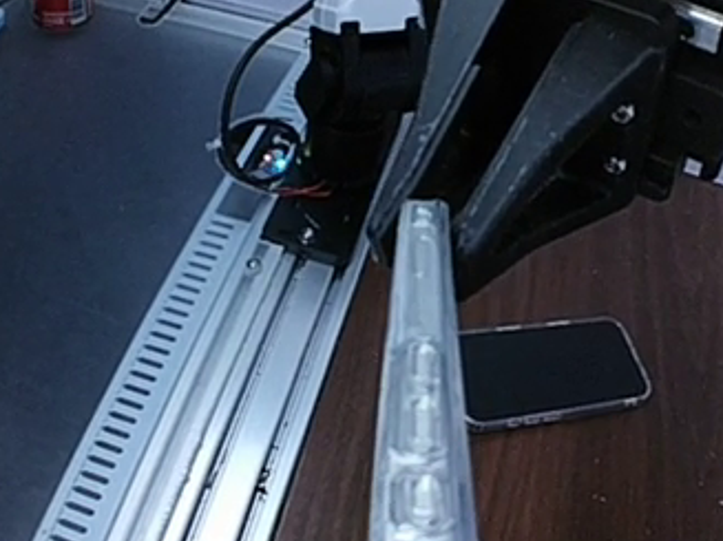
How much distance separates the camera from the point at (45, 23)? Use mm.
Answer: 687 mm.
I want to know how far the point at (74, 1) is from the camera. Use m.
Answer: 0.675 m.
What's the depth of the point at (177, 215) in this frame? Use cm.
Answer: 56.2 cm.
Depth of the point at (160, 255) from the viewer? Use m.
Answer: 0.534 m.
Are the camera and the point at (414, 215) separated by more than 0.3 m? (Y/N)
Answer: N.
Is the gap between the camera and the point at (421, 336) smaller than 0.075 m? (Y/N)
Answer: N.
